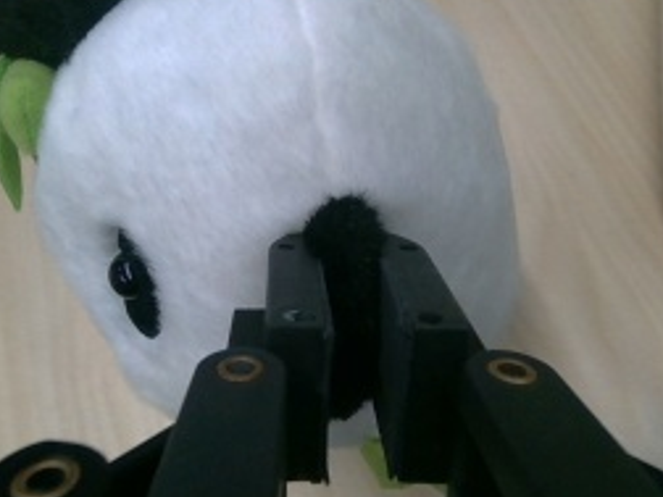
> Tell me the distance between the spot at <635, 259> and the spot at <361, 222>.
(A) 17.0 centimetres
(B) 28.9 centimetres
A
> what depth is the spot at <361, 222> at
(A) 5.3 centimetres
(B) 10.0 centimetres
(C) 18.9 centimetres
B
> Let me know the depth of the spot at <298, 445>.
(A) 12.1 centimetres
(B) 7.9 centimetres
B
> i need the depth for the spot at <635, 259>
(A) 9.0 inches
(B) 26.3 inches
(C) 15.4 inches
A
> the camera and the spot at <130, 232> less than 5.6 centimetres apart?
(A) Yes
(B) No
B
